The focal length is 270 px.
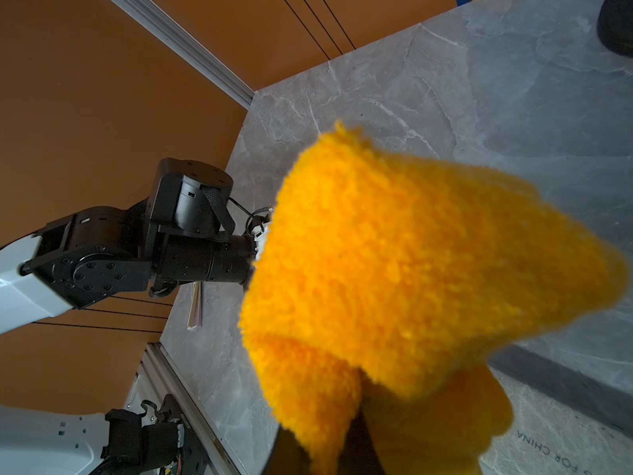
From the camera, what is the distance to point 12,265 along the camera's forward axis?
0.240 meters

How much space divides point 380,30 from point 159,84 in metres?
0.552

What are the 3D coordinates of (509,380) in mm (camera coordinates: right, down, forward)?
(151, 104, 204)

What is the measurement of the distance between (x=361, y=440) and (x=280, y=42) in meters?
0.720

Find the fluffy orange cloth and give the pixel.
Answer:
(405, 287)

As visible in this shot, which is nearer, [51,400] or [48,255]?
[48,255]

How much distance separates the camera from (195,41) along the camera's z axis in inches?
27.37

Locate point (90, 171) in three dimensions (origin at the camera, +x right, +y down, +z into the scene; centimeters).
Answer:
(-51.2, -13.9, 61.7)

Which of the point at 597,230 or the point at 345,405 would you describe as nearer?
the point at 345,405

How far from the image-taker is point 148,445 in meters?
0.470

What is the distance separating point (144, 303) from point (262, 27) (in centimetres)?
69.9

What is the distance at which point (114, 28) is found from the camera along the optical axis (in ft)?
2.000

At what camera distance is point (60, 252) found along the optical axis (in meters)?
0.243

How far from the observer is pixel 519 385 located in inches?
7.86

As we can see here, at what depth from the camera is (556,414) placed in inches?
7.19

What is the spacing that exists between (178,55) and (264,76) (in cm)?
22.2

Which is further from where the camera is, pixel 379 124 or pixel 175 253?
pixel 379 124

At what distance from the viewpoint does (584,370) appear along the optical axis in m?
0.203
